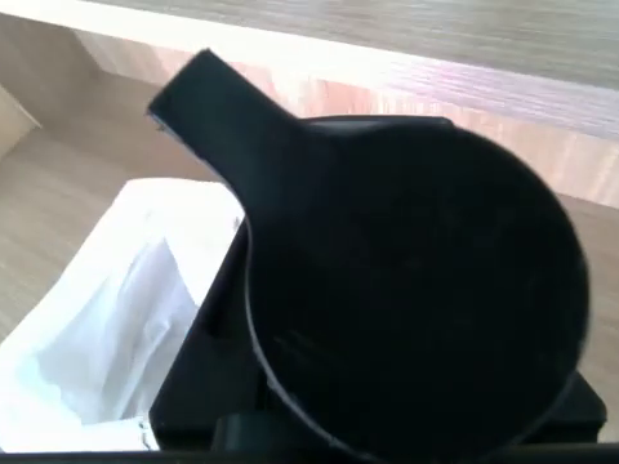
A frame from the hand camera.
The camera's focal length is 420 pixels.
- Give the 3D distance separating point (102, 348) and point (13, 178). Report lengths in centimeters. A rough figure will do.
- 37 cm
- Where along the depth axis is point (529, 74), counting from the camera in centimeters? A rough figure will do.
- 17 cm
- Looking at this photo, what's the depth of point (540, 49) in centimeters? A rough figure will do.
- 18 cm
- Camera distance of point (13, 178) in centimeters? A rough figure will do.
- 63 cm
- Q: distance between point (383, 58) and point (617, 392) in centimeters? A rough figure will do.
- 33 cm
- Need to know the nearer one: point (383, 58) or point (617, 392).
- point (383, 58)
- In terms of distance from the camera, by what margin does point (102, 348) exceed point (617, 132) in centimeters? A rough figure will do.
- 25 cm
